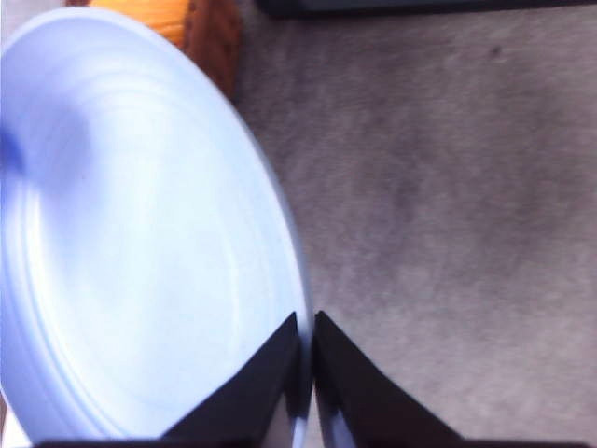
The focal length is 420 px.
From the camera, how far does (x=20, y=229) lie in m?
0.204

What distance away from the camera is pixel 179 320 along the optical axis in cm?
16.4

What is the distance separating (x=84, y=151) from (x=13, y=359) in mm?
103

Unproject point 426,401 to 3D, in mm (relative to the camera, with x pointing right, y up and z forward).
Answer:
(62, -92, 218)

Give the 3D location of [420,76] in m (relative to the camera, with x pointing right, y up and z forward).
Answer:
(0.063, 0.081, 0.233)

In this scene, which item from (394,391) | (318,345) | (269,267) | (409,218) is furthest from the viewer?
(409,218)

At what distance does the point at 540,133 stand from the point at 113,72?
7.13 inches

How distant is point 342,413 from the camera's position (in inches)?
2.89

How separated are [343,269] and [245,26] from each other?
20.2 cm

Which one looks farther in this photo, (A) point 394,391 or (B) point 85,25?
(B) point 85,25

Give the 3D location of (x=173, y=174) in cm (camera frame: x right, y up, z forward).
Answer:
(-4.8, 1.8, 15.1)

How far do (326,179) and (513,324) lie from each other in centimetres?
13.1

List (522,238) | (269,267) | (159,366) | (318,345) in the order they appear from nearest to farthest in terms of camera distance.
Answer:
(318,345) → (269,267) → (159,366) → (522,238)

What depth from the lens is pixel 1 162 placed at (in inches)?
7.57

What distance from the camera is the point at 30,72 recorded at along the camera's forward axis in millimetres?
154

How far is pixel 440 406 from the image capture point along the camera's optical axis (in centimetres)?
21.3

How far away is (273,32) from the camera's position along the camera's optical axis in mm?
304

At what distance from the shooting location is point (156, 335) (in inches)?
6.81

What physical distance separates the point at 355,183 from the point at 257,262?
0.430 ft

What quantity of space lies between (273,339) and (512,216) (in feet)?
0.480

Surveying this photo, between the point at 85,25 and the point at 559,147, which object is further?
the point at 559,147

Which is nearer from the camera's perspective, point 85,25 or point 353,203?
point 85,25

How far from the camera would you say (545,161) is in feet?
0.634
